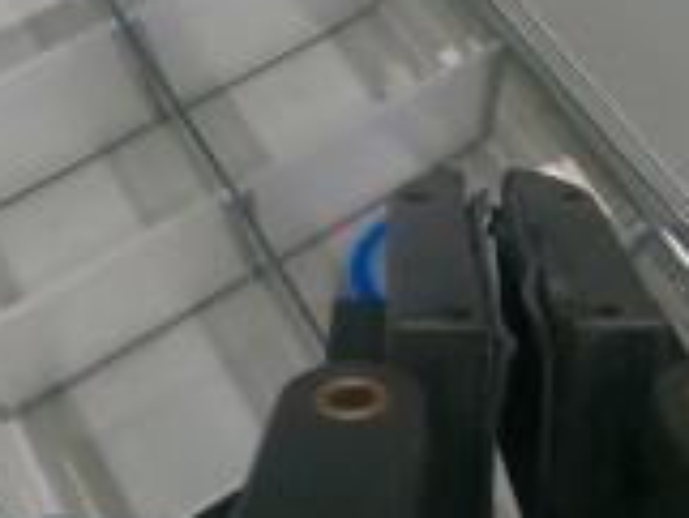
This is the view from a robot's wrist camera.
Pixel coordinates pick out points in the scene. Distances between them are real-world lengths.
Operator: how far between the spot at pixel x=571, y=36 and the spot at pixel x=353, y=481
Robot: roughly 197 millimetres
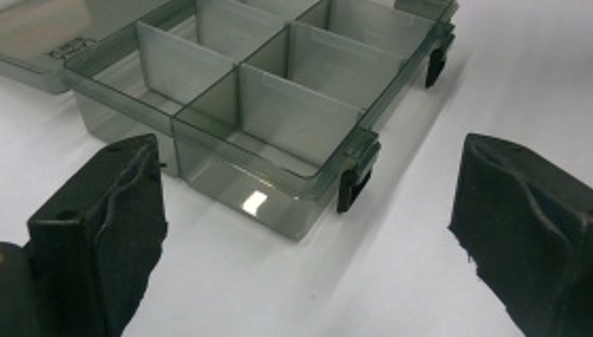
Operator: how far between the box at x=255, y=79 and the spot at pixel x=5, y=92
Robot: roughly 146 millimetres
